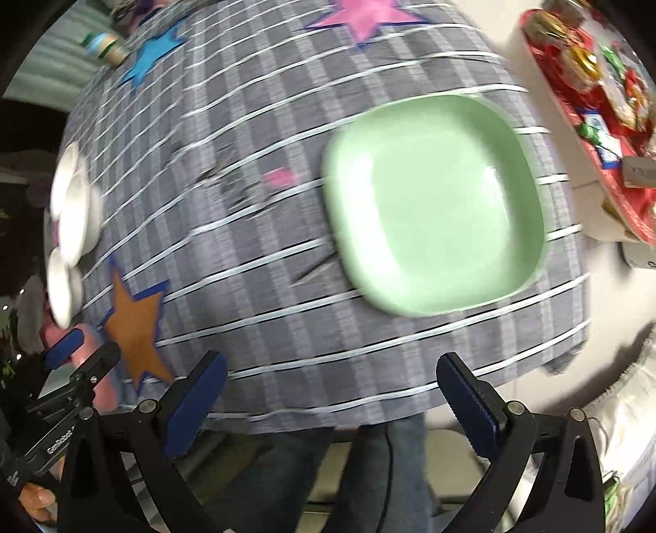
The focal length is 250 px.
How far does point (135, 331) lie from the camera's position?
0.257m

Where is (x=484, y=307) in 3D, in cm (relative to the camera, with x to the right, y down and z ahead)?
(11.9, 2.3, 16.8)

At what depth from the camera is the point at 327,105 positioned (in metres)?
0.182

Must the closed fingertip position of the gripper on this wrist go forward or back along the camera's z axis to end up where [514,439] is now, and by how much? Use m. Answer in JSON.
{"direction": "back", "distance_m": 0.086}

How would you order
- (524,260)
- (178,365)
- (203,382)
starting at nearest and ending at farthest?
(203,382) < (524,260) < (178,365)

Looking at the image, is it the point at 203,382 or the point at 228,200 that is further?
the point at 228,200

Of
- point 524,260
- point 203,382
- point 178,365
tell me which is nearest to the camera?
point 203,382

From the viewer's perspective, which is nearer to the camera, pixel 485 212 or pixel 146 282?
pixel 485 212

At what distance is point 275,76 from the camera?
0.621 feet

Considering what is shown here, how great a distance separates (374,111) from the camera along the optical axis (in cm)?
17.4

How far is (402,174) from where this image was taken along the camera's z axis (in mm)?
175

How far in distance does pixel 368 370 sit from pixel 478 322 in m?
0.095

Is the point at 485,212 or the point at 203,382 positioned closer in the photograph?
the point at 203,382

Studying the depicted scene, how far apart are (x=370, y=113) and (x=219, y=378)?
0.212m

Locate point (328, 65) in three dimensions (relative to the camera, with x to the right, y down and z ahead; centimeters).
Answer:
(-0.2, -20.3, 17.7)

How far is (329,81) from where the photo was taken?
7.04 inches

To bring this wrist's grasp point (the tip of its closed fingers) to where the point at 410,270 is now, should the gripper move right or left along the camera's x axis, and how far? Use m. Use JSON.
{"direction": "right", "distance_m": 0.058}

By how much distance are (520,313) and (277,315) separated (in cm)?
20.2

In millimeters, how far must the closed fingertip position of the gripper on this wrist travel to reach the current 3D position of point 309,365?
84

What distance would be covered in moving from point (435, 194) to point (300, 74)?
0.562ft

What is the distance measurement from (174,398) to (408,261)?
0.167 metres

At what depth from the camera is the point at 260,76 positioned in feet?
0.632

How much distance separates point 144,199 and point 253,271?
184 mm

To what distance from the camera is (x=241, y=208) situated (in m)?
0.207

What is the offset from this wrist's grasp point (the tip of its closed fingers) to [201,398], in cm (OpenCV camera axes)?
(-4.7, 0.6, -5.5)

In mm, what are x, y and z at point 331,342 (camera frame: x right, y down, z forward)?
(1, 51, 197)

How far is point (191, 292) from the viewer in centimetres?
22.7
